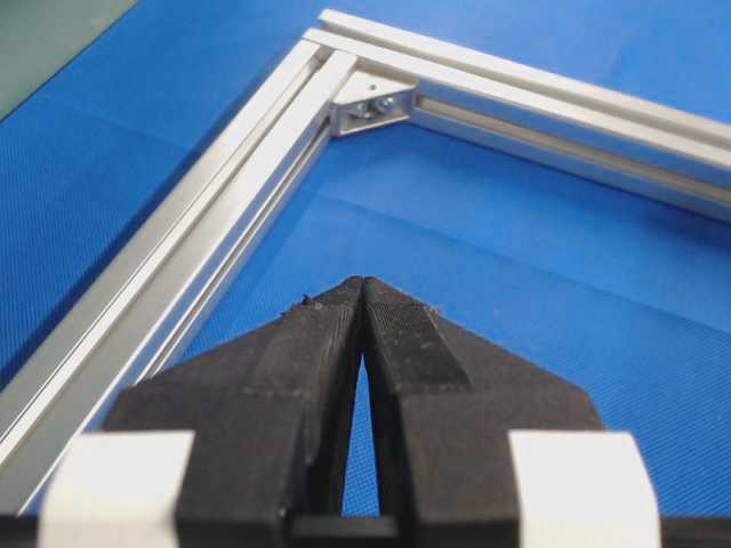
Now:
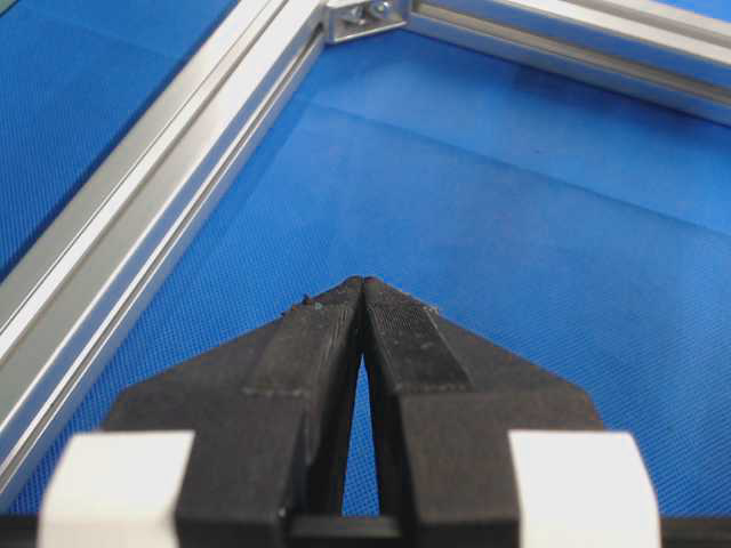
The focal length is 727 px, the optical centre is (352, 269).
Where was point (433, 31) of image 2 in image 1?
[437, 125]
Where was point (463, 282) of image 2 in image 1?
hidden
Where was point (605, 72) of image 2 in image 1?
[605, 169]
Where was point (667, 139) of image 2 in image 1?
[667, 236]
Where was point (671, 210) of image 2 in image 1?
[670, 308]
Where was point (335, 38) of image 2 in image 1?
[341, 131]
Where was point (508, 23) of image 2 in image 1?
[510, 120]
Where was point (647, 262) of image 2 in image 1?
[646, 360]
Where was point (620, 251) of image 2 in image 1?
[619, 349]
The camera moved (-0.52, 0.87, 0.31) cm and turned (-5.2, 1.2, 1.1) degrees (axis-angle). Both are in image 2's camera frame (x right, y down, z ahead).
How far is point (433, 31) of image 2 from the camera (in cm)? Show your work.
Match in image 1: (437, 125)
Lens distortion: small
With the camera's turn undone = (437, 125) rotated by (5.2, -1.2, -1.1) degrees = (420, 54)
Parallax in y = 54 - 31 = 23 px
Pixels from centre = 54 - 269 = -215 px
Depth = (focal length · move down - pixels from centre · move ahead) / parallax = (727 · 0.87 - (-215) · 0.31) / 23 = (632.49 - (-66.65)) / 23 = 699.14 / 23 = 30.4 cm
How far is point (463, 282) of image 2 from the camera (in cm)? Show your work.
Match in image 1: hidden, so can't triangulate
Depth ≈ 23.5 cm
